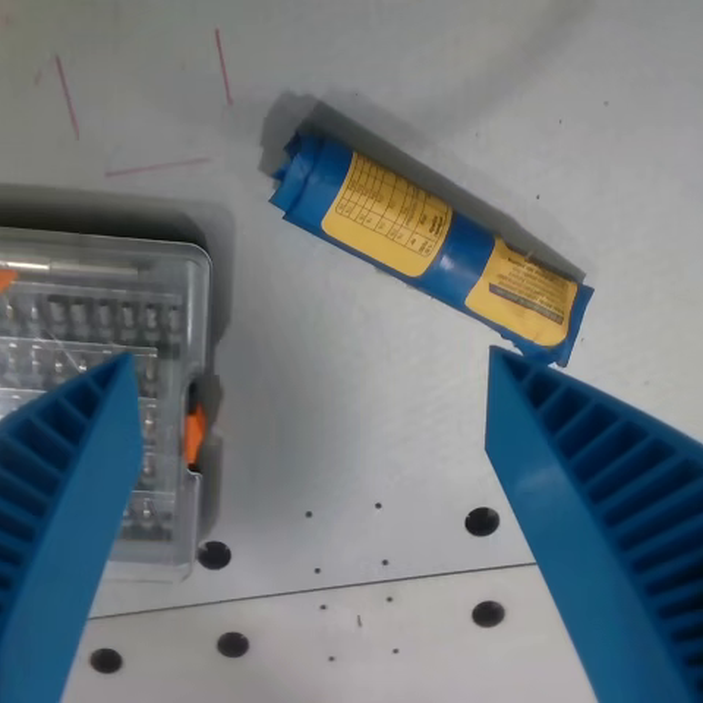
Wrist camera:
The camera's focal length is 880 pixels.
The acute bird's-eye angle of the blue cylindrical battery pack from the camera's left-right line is 31 deg.
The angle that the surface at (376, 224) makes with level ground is 11 deg.
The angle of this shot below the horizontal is 67 deg.
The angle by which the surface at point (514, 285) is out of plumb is 79 deg.
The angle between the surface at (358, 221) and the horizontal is 16 deg.
